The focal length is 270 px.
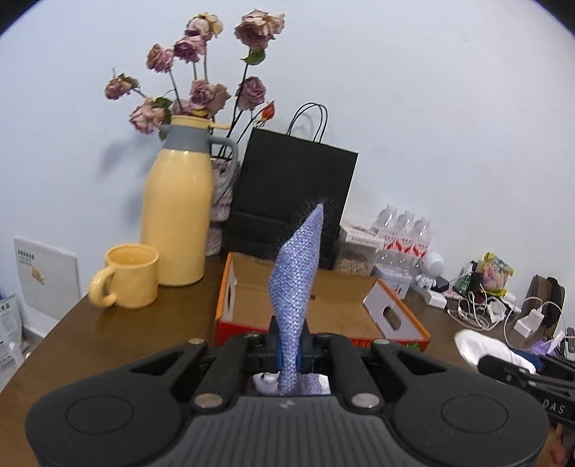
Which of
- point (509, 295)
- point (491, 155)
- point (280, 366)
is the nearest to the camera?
point (280, 366)

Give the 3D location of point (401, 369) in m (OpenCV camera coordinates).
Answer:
(0.036, 0.034, 0.073)

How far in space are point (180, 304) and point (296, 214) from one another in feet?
1.082

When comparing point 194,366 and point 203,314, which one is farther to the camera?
point 203,314

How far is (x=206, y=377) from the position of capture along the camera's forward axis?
0.071 meters

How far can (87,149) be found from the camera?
0.607 meters

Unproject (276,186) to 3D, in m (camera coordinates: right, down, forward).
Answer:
(-0.027, -0.165, 0.595)

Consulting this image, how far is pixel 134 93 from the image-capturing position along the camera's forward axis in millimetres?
565

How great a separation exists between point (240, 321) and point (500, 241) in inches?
38.70

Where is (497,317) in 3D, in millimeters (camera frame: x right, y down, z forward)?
(692, 193, 667)

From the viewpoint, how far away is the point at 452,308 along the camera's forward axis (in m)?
0.700

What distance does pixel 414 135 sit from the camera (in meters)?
0.657

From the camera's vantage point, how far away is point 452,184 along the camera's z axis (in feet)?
2.332

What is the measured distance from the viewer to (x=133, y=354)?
29.9 centimetres

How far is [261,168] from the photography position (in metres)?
0.580

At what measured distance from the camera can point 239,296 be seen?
50.6 centimetres

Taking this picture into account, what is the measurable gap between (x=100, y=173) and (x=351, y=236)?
0.750 metres

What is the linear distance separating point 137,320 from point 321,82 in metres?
0.698

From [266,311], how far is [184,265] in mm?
176

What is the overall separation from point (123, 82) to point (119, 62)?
0.268m

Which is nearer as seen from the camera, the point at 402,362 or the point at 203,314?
the point at 402,362

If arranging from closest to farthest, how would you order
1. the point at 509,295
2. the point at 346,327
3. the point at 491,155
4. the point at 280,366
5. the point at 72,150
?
the point at 280,366 → the point at 346,327 → the point at 72,150 → the point at 491,155 → the point at 509,295

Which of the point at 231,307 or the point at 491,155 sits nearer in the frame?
the point at 231,307
